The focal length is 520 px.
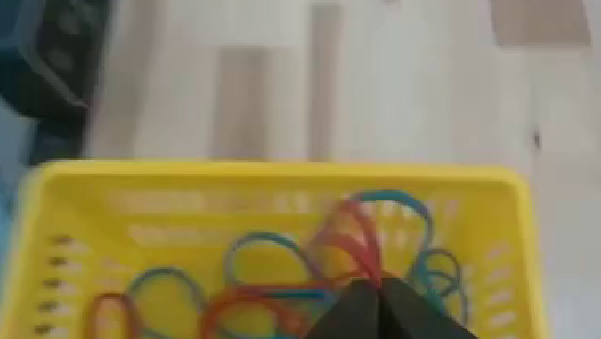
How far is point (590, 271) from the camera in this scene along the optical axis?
194 millimetres

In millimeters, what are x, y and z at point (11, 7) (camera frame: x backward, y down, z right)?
(-198, -58, -104)

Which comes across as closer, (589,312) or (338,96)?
(589,312)

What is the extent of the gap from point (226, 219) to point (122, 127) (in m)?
0.083

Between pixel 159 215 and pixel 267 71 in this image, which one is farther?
pixel 267 71

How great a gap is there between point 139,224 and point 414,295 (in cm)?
12.1

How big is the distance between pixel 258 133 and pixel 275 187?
0.070m

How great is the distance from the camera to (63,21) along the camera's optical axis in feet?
0.707

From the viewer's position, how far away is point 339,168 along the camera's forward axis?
0.517ft

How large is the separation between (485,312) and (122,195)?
12.3cm

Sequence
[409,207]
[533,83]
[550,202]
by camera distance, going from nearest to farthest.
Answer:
[409,207]
[550,202]
[533,83]

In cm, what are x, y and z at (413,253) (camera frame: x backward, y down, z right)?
(-18.8, 3.1, 4.2)

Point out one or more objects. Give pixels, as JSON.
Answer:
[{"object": "red rubber band", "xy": [354, 245]}]

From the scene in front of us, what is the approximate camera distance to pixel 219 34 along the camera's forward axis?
0.255 meters

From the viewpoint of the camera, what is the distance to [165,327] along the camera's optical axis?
0.633ft

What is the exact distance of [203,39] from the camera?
0.834ft

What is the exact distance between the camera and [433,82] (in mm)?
237

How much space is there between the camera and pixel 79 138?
0.232 metres
